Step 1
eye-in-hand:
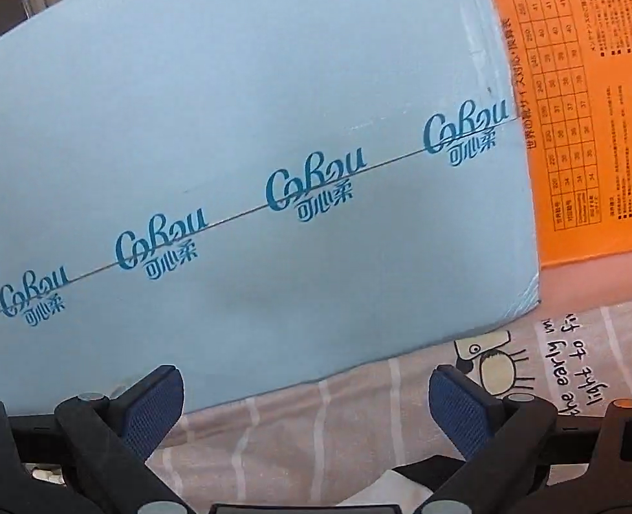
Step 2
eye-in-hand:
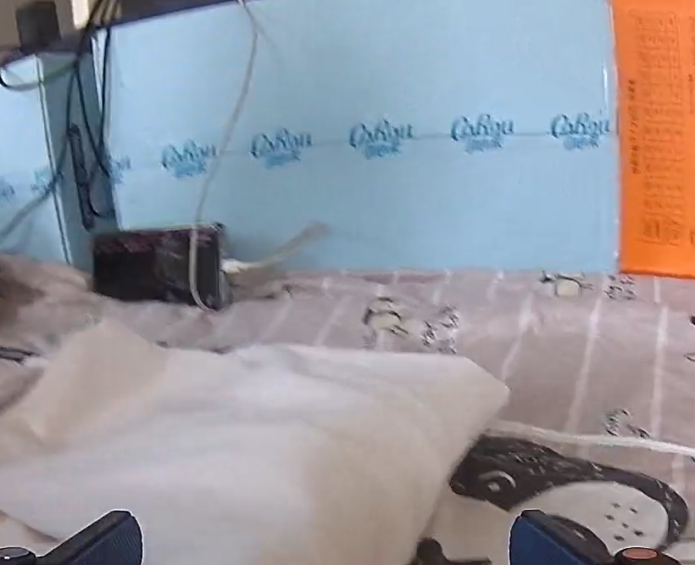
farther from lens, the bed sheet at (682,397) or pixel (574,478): the bed sheet at (682,397)
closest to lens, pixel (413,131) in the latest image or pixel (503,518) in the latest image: pixel (503,518) in the latest image
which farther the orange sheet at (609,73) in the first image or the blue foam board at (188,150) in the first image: the orange sheet
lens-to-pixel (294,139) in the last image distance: 55.2 centimeters
